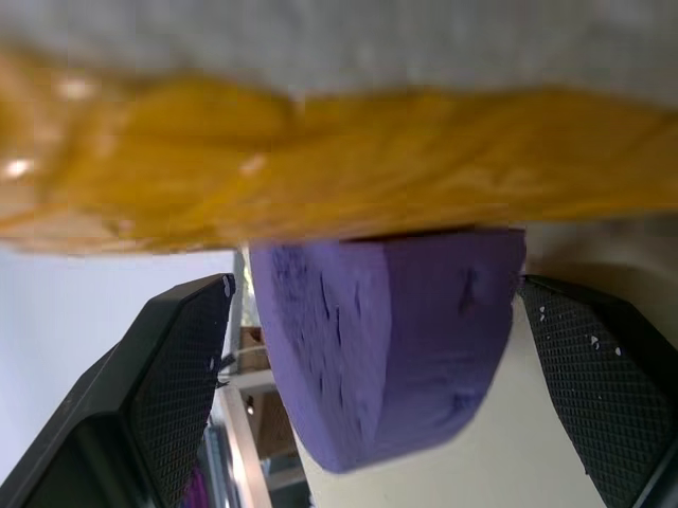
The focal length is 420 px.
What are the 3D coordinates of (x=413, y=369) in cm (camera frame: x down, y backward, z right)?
(1.9, -7.1, 1.3)

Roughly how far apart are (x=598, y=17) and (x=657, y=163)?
0.025 meters

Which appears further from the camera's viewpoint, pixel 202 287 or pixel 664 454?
pixel 202 287

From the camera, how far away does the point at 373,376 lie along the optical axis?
0.073m

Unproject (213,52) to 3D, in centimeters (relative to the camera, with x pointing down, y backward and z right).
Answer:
(-2.1, -4.2, -1.3)

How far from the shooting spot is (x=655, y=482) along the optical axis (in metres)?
0.061

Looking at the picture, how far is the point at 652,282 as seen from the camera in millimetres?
88

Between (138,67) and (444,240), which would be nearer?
(138,67)

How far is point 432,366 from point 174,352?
0.141 feet

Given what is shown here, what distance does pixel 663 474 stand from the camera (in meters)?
0.059

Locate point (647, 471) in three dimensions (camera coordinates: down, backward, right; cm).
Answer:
(3.2, -6.1, 4.6)

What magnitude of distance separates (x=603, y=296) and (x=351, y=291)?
0.159 feet

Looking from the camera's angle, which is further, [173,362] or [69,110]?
[173,362]

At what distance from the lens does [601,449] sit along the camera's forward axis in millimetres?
71

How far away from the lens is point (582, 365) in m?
0.076

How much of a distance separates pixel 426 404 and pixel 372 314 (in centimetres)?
2.2

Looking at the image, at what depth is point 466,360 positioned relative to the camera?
0.074 m

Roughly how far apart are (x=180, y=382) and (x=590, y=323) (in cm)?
7.2

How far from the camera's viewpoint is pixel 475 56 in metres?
0.046

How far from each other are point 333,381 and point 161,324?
41 mm

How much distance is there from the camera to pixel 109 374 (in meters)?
0.061
